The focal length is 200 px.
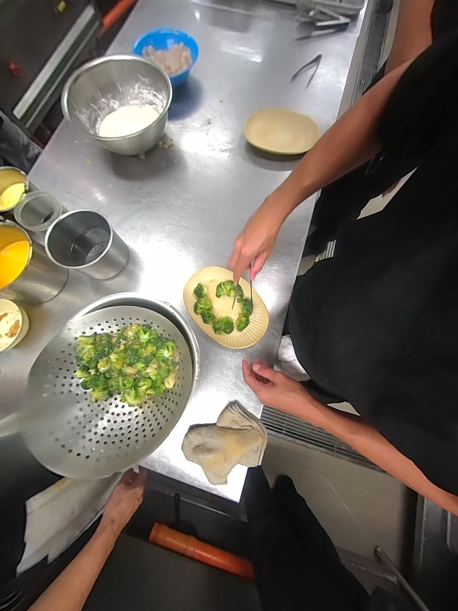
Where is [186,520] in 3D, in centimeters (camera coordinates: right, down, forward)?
(-19.7, 99.3, 92.0)

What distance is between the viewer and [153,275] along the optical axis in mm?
567

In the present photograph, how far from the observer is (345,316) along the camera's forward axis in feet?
0.810

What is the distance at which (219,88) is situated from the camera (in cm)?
71.6

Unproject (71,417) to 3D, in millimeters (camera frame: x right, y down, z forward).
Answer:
(-307, 219, 387)

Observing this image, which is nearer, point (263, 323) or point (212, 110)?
point (263, 323)

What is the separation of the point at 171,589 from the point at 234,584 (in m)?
0.228

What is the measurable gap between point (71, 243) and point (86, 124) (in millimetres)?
416

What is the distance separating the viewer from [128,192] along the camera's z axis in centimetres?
61.5

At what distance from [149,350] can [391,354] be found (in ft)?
1.313

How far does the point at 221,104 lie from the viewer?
68.8cm

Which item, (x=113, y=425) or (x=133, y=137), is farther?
(x=133, y=137)

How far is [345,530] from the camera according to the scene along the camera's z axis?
1.014 metres

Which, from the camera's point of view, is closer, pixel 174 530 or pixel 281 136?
pixel 281 136

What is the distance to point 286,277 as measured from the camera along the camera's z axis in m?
0.553

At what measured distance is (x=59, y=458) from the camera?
1.093 feet

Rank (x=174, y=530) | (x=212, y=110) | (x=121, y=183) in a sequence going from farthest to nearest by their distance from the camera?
(x=174, y=530) > (x=212, y=110) > (x=121, y=183)

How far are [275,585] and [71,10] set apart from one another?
9.393 feet

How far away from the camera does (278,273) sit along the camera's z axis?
55.5 cm

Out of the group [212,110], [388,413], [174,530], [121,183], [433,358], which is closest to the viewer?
[433,358]

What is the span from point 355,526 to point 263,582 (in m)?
0.819

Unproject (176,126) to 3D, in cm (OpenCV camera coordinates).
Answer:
(-17.9, -60.4, 67.3)

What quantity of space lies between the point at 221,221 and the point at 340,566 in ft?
3.586
